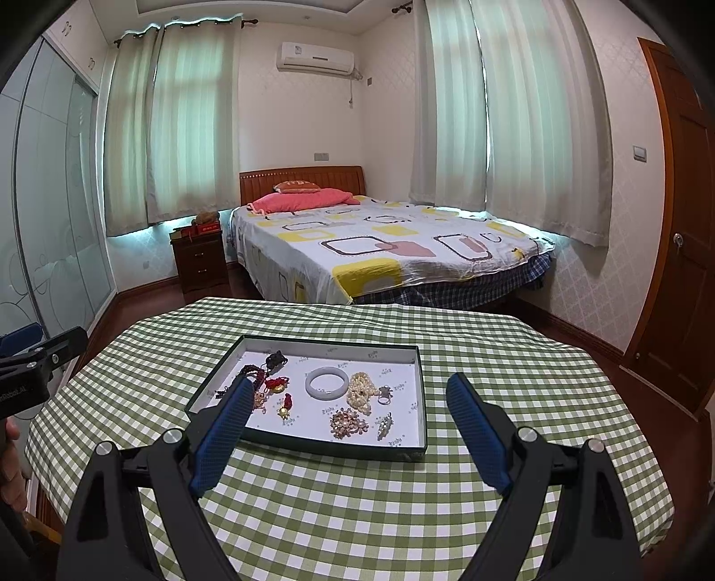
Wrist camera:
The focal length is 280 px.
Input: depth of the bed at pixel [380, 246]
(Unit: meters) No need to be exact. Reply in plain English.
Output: Its depth is about 1.0 m.
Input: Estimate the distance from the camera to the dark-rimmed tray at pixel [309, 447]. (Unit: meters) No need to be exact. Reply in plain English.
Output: It's roughly 0.3 m from the lens.
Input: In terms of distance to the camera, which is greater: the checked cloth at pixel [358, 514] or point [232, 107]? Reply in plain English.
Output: Point [232, 107] is the farther one.
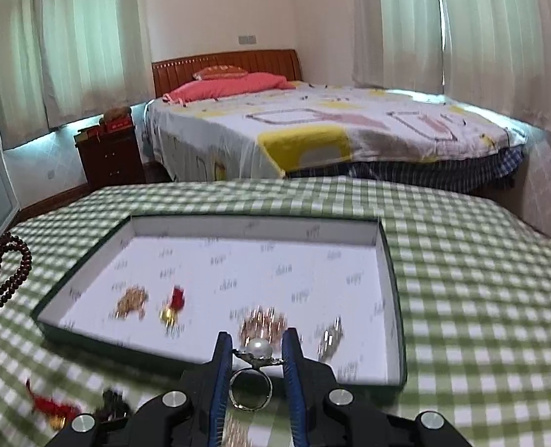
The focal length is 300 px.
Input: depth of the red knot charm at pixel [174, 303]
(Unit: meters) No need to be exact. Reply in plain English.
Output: Its depth is about 0.3 m.
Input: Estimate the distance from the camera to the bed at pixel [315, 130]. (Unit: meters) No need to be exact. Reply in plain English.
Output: It's roughly 0.6 m from the lens.
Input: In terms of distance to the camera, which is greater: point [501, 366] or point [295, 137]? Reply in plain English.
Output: Point [295, 137] is the farther one.
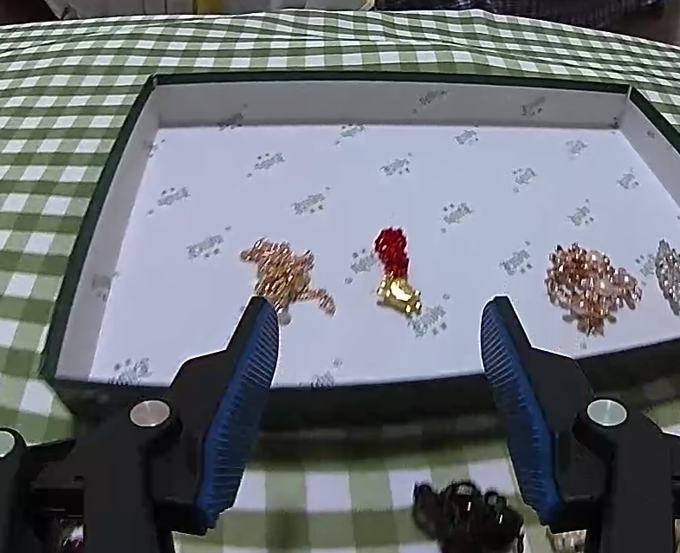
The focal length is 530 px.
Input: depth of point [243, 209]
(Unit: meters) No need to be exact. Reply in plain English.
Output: Its depth is about 0.3 m.
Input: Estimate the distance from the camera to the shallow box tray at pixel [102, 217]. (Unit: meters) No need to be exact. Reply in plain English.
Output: It's roughly 0.2 m from the lens.
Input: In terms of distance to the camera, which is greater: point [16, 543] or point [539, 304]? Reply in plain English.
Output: Point [539, 304] is the farther one.
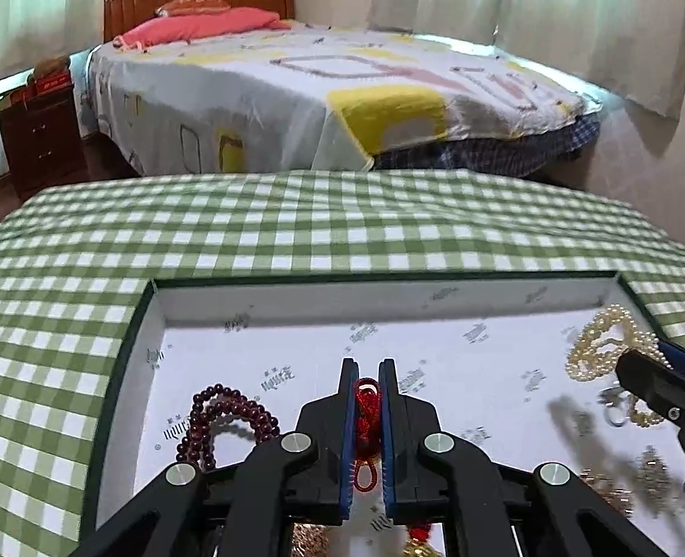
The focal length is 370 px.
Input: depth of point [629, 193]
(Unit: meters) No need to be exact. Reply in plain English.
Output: Its depth is about 1.2 m.
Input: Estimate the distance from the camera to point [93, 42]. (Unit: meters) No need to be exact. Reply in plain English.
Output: It's roughly 1.4 m from the lens.
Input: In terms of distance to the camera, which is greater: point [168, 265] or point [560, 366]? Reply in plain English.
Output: Point [168, 265] is the farther one.
